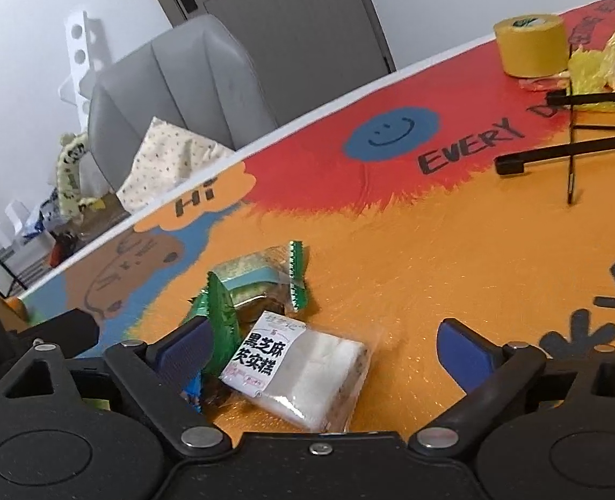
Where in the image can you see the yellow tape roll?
(531, 46)

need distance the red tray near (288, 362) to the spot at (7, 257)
There isn't a red tray in this view.

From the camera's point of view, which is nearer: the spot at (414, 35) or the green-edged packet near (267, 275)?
the green-edged packet near (267, 275)

